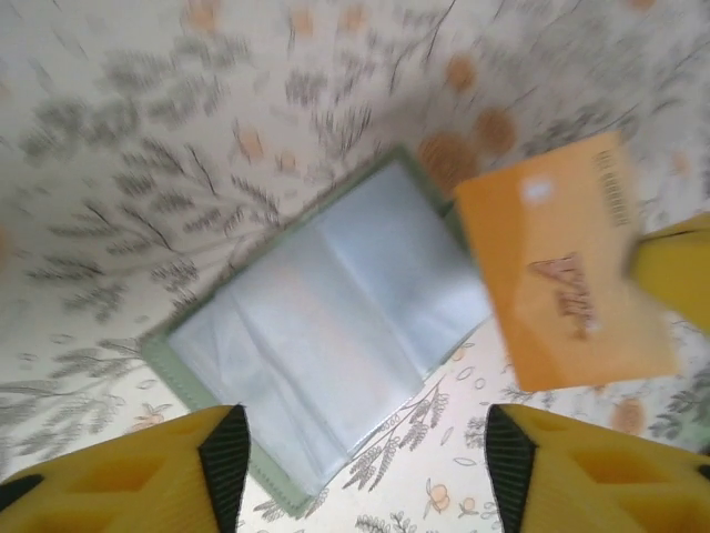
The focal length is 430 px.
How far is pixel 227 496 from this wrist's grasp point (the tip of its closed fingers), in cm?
3.1

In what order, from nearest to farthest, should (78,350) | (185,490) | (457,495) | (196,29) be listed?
(185,490) → (78,350) → (196,29) → (457,495)

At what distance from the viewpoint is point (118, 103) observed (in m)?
0.183

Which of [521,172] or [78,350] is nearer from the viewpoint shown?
[521,172]

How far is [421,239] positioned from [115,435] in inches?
6.53

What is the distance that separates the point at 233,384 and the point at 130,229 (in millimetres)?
80

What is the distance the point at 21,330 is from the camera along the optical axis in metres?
0.167

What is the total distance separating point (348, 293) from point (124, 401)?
107 millimetres

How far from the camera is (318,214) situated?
212 mm

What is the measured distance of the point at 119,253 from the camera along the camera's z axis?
18.0 centimetres

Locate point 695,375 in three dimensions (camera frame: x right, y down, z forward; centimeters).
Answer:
(23.6, 7.6, 29.9)

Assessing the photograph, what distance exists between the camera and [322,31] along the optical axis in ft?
0.715

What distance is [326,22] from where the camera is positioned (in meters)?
0.219

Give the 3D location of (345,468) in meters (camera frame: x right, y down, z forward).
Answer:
(-0.006, 0.097, 0.208)

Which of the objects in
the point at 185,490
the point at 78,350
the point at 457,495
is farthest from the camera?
the point at 457,495

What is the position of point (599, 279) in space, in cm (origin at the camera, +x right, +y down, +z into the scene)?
(8.2, 0.4, 14.6)

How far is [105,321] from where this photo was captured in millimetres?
177

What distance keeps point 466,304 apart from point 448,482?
0.094 meters

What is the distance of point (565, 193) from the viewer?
143 millimetres

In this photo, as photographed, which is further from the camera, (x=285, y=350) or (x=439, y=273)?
(x=439, y=273)

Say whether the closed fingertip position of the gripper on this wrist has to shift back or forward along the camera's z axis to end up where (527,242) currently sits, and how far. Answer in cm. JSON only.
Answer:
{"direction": "forward", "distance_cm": 5.8}

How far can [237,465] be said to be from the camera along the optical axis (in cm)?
9.0

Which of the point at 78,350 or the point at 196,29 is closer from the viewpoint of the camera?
the point at 78,350

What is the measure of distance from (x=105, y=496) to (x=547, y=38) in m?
0.316

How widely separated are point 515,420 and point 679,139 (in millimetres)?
329

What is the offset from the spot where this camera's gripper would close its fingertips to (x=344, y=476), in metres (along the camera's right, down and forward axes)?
(-0.009, 0.067, 0.114)

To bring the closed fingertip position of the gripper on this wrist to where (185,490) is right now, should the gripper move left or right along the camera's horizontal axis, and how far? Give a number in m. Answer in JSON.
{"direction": "left", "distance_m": 0.028}
